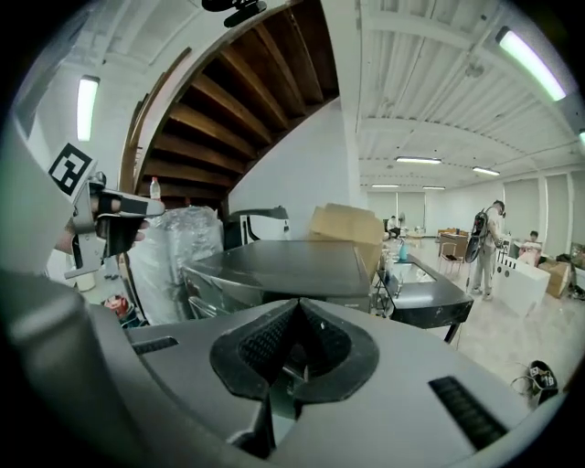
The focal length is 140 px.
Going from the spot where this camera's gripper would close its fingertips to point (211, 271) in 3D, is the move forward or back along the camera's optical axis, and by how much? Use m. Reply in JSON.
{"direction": "forward", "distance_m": 0.253}

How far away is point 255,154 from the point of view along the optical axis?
159.4 cm

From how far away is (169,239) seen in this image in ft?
1.869

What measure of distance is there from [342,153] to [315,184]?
19.14 inches

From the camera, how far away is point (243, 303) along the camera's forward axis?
0.285 m

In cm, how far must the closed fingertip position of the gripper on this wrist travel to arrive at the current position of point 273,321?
3.1

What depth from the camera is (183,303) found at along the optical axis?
58.2 centimetres

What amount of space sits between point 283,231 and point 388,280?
1.008 meters

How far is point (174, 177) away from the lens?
1.044m

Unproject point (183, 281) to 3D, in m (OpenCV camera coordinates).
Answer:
(-0.631, 0.267, 0.605)

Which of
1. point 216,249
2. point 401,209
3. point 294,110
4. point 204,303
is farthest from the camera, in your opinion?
point 401,209

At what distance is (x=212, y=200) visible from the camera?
6.028ft

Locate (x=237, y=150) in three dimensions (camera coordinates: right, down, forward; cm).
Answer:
(-68.1, -92.2, 132.8)

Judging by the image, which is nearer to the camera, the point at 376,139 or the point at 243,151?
the point at 243,151

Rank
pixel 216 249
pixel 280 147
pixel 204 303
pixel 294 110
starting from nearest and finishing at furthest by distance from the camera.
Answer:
1. pixel 204 303
2. pixel 216 249
3. pixel 294 110
4. pixel 280 147

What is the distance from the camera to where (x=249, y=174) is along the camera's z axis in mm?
1729

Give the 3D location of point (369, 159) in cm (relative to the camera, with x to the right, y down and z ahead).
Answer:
(191.2, -198.7, 322.4)

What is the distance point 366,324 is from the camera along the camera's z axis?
66mm

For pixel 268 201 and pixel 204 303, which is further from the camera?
pixel 268 201

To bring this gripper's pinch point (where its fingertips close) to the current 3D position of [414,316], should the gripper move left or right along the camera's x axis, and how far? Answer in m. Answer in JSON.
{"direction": "right", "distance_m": 0.571}

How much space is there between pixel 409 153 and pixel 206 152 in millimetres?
3954

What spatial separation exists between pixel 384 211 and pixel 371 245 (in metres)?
4.432

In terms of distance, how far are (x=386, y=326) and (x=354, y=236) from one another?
3.018 ft

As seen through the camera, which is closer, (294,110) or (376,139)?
(294,110)

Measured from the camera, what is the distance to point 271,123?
4.319 ft

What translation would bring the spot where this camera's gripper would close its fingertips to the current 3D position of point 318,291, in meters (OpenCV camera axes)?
(0.043, 0.050, 0.128)

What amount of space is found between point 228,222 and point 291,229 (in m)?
0.742
